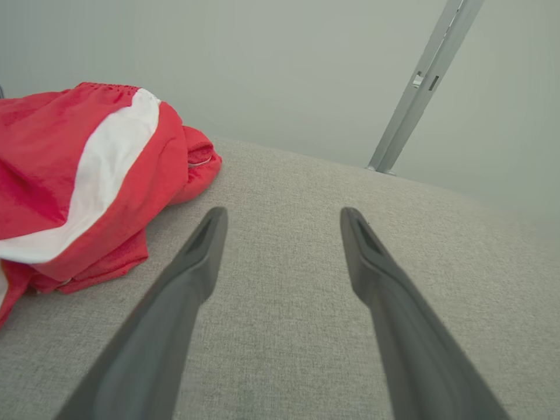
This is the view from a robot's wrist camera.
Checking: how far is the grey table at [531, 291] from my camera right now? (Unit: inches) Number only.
12.0
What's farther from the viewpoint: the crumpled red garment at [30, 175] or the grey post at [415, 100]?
grey post
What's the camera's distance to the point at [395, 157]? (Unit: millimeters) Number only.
789
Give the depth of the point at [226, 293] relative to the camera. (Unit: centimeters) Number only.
21.4
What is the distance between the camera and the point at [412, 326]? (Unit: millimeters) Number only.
64
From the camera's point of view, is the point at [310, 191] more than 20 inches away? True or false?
False.
